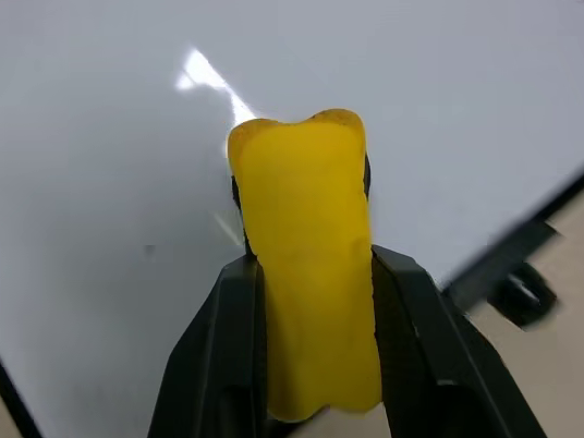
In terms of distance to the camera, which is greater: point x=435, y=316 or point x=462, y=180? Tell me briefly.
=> Point x=462, y=180.
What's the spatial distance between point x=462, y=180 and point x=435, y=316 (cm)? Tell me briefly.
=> It's about 5.9 cm.
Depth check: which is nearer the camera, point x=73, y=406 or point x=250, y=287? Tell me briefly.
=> Point x=250, y=287 is nearer the lens.
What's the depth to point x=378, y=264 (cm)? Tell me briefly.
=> The camera is 9.0 cm from point x=378, y=264.
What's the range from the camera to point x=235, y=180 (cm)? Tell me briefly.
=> Close to 10.4 cm.
